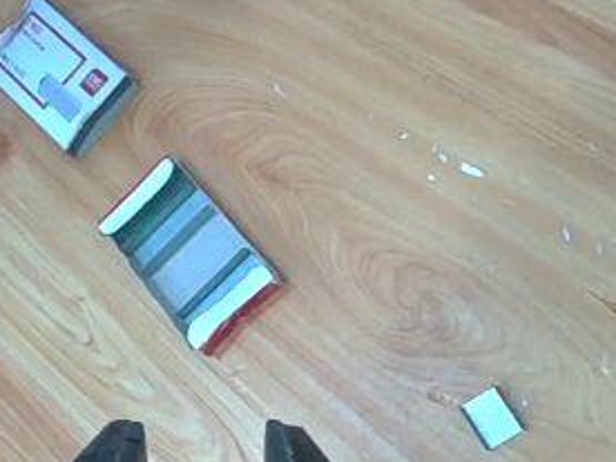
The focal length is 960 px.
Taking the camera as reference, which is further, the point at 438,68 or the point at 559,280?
the point at 438,68

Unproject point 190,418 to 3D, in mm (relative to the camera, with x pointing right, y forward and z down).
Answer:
(-42, 336, 67)

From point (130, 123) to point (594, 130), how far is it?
172mm

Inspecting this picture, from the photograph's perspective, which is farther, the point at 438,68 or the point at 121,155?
the point at 121,155

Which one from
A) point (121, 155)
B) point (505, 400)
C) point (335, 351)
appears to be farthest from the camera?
point (121, 155)

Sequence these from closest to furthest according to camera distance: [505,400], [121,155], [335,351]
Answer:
[505,400] → [335,351] → [121,155]

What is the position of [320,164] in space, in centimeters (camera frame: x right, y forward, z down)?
(0.3, 34.8, -2.3)

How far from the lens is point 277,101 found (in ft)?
1.185

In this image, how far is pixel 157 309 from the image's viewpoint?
1.159 feet

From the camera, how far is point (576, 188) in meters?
0.315

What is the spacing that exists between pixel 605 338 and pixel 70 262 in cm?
19.8

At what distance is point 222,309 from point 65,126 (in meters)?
0.104

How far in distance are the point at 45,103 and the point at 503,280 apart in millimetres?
192

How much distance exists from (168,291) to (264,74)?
0.290 ft

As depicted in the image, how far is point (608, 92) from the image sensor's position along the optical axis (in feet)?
1.054

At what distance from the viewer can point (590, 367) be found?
0.978ft

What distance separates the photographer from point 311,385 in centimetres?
32.5

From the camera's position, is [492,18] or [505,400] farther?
[492,18]

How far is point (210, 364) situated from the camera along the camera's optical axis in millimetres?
339

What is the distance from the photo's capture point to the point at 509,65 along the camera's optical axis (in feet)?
1.099

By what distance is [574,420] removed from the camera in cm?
29.4

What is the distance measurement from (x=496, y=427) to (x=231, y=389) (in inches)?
3.62

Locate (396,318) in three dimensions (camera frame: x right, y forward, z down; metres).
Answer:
(0.028, 0.322, 0.029)
